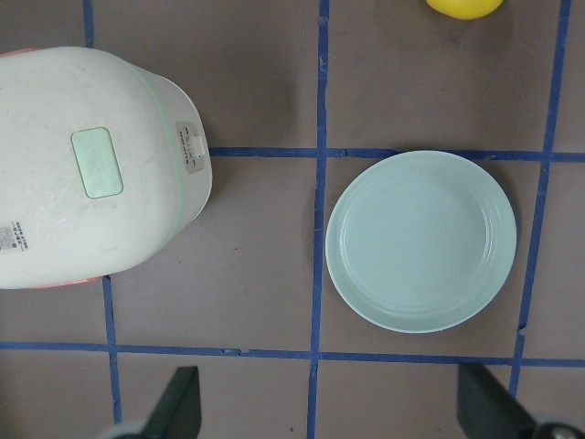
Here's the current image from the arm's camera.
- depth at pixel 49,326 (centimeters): 51.4
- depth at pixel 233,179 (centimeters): 46.6
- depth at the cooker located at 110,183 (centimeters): 28.3
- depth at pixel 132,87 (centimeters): 28.2
